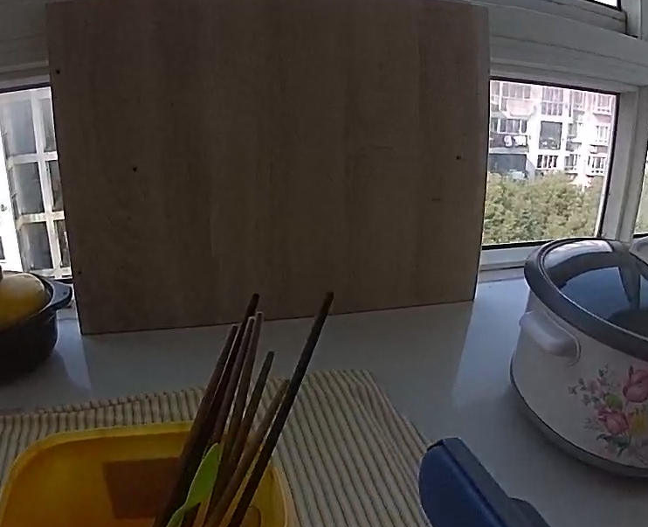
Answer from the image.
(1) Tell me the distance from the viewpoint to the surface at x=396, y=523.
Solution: 389 millimeters
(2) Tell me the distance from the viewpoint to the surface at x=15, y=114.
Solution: 601 millimeters
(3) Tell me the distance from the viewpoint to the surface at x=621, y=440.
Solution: 403 millimeters
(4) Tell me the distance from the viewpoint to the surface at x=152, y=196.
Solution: 593 millimeters
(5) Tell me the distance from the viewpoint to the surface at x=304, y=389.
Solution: 540 millimeters
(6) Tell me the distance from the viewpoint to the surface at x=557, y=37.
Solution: 717 millimeters
